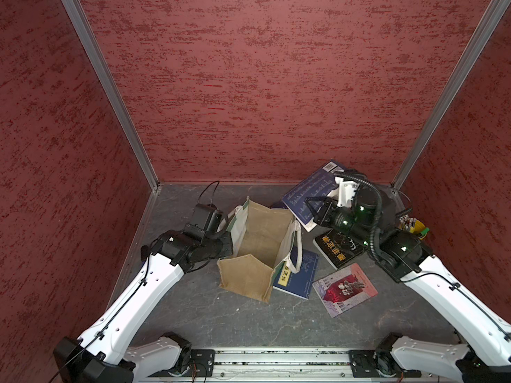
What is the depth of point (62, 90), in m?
0.699
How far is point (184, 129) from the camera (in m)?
1.034
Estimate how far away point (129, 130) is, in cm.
100.9
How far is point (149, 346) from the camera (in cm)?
57.0
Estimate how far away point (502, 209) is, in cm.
72.1
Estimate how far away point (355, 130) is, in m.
1.033
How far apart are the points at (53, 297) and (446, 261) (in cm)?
126.3
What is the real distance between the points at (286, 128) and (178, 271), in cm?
74.2
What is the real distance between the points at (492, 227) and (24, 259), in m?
1.246
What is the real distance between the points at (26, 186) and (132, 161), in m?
0.503
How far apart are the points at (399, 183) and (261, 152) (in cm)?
69.5
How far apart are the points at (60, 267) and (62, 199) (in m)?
0.187
